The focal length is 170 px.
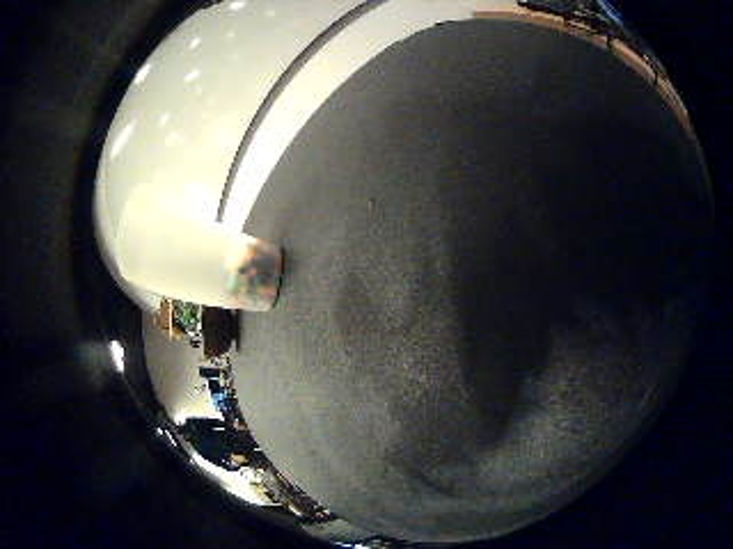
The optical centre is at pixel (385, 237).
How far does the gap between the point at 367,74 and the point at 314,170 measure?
0.770 feet

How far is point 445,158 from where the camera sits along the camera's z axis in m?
0.086

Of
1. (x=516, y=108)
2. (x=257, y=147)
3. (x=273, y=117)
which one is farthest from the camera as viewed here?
(x=257, y=147)

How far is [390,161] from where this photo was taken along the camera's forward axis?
112 mm

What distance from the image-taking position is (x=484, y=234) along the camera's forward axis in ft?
0.206

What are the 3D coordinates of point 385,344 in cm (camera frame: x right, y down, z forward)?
(-0.4, 5.3, 7.2)

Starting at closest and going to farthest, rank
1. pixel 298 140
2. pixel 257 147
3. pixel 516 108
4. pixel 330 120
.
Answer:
pixel 516 108 → pixel 330 120 → pixel 298 140 → pixel 257 147

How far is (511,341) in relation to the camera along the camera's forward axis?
4.4 centimetres

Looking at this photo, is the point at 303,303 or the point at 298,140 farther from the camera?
the point at 298,140

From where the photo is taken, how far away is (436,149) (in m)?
0.092

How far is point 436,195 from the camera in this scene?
83mm

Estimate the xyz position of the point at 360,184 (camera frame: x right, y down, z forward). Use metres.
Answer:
(-0.024, -0.034, 0.122)

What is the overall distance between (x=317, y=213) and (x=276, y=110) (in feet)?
1.751

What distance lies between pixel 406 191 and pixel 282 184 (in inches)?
11.80

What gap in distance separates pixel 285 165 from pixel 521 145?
1.453 feet

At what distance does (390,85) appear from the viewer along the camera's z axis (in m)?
0.163

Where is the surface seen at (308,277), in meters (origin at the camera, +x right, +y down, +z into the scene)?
(-0.066, 0.036, 0.122)

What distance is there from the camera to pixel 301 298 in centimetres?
12.0

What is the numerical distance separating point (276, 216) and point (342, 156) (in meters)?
0.168

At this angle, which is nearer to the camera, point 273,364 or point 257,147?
point 273,364

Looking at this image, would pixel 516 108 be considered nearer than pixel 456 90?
Yes

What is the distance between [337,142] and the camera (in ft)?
0.583

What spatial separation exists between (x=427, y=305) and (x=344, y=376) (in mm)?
67
